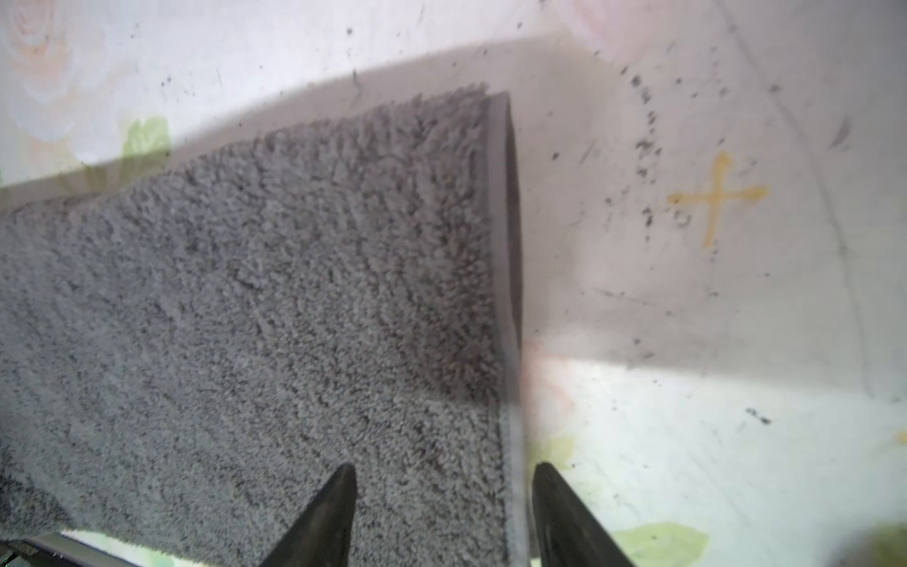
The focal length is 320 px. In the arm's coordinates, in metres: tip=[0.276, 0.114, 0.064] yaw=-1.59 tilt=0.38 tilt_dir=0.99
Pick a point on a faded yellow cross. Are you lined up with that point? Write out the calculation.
Faded yellow cross: pixel (754, 193)
Going straight down, the gripper lands at: (465, 422)
Gap right in the picture ≈ 0.085 m
Gap up in the picture ≈ 0.077 m
Picture right, in the arm's axes = (cos(yaw), sin(yaw)) = (cos(-1.59), sin(-1.59)) = (-0.019, -1.000)
Picture up, in the arm's axes = (-sin(yaw), cos(yaw)) = (1.000, -0.019)
Move = gap right × picture right + gap up × picture up = 0.085 × (-0.019, -1.000) + 0.077 × (1.000, -0.019) = (0.075, -0.086) m
Goal = tip + move = (0.276, 0.114) + (0.075, -0.086) = (0.351, 0.028) m
Distance to move = √(0.075² + (-0.086)²) = 0.114 m
Lined up (within 0.02 m)? 0.114 ≥ 0.02, so no
